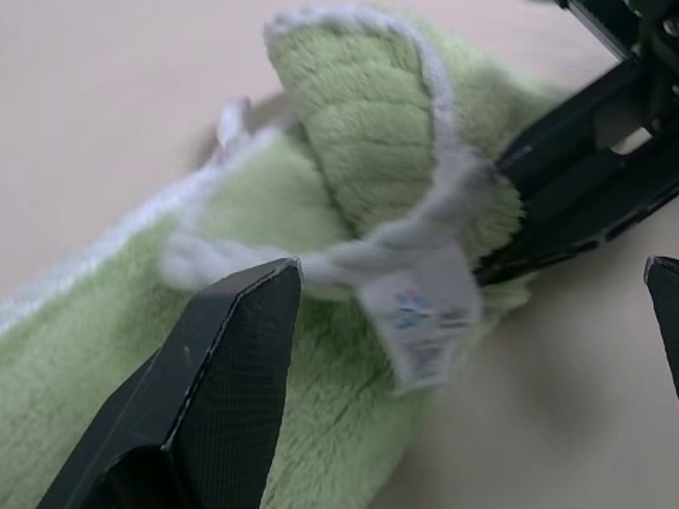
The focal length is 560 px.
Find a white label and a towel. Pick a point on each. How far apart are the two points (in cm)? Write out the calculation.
White label: at (424, 308), depth: about 13.0 cm
Towel: at (401, 109), depth: about 15.7 cm
Difference in the image plane: about 5.2 cm
Depth difference = 15.7 - 13.0 = 2.7 cm
Straight-line distance = sqrt(difference in the image plane^2 + depth difference^2) = sqrt(5.2^2 + 2.7^2) = 5.9 cm
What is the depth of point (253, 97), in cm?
23.0
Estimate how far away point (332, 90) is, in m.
0.161
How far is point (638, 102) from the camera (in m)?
0.135
